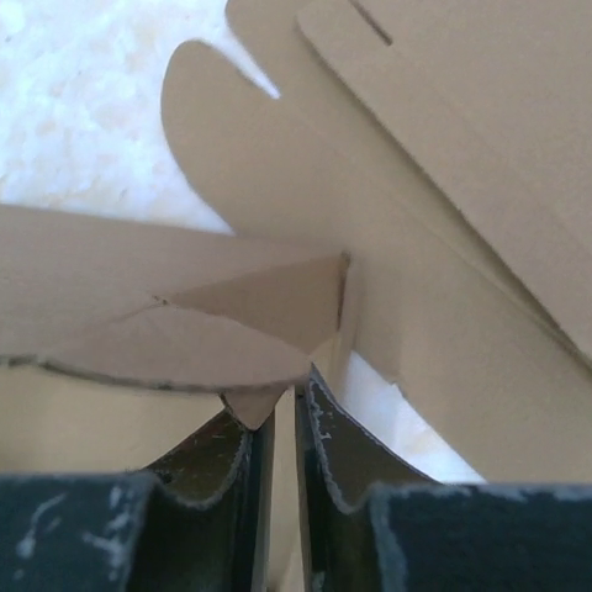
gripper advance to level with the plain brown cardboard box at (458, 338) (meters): 0.046
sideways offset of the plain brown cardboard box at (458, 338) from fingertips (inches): right: 2.7
